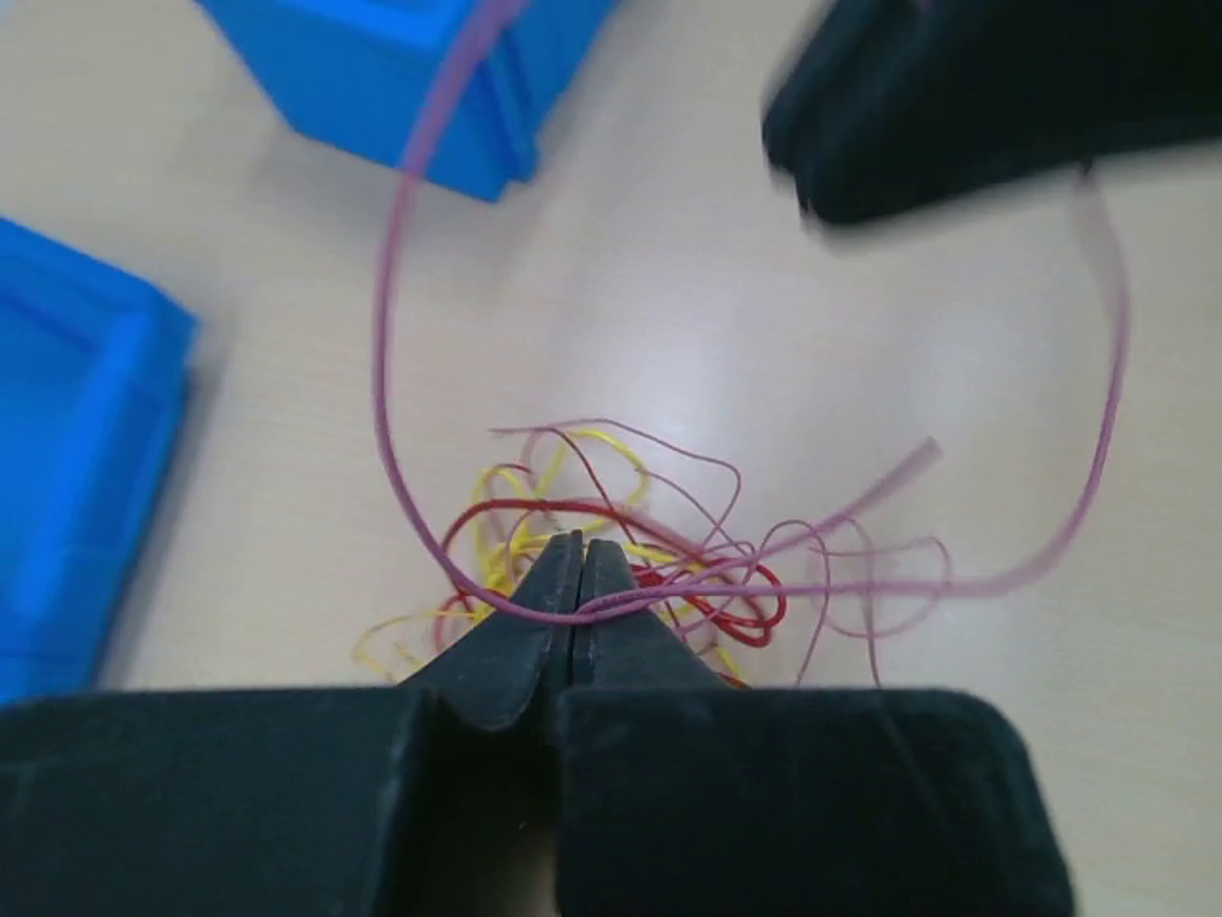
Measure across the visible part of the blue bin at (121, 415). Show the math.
Real span ≈ 17.1 cm
Edges: (97, 262), (97, 665)
Span in pixels = 665 − 262 = 403 px
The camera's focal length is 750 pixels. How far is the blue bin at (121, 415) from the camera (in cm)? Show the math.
Distance from the camera = focal length × real span / span in pixels = 750 × 17.1 / 403 = 31.8 cm
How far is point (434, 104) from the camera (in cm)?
30.7
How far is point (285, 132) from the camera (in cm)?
39.8
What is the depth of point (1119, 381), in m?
0.318
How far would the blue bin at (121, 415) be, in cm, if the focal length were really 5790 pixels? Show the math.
Distance from the camera = focal length × real span / span in pixels = 5790 × 17.1 / 403 = 245.7 cm
